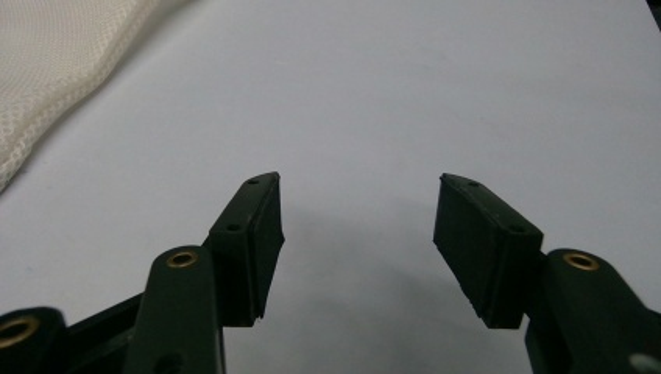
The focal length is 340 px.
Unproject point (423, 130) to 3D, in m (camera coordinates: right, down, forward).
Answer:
(0.045, -0.028, 0.165)

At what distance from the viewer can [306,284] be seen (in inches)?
4.78

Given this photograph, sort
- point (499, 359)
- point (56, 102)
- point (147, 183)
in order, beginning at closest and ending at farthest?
point (499, 359), point (147, 183), point (56, 102)

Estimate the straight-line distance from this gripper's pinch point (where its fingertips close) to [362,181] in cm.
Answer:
3.8

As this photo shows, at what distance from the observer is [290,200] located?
0.145m

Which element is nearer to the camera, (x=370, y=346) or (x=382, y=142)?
(x=370, y=346)

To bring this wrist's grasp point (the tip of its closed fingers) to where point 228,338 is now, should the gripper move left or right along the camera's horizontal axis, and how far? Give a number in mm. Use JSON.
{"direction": "left", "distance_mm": 42}

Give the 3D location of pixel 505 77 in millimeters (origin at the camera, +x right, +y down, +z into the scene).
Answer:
(97, -60, 185)

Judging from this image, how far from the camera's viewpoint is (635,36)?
7.94 inches

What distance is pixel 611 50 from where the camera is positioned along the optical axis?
194mm

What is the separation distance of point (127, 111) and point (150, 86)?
0.023 meters

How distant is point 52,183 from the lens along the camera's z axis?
160 mm

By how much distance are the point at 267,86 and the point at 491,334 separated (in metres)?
0.163

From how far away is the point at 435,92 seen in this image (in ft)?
0.596

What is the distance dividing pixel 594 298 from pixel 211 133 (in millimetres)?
166

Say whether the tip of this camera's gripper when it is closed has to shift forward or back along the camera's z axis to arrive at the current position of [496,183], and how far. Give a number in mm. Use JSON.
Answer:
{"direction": "forward", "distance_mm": 30}

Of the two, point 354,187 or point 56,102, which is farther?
point 56,102

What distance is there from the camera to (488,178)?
0.473 ft

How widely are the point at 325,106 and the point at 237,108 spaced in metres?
0.048

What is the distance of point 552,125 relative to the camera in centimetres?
16.1

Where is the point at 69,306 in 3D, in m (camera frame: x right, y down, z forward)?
(-0.095, 0.044, 0.123)

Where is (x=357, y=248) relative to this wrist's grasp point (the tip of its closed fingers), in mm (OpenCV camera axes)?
(2, 17, 16)

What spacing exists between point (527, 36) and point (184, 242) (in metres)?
0.227

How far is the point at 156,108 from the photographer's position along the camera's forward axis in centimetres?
19.0

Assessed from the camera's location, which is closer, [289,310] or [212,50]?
[289,310]

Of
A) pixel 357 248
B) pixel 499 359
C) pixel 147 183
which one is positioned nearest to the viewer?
pixel 499 359

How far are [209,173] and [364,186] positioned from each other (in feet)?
0.235
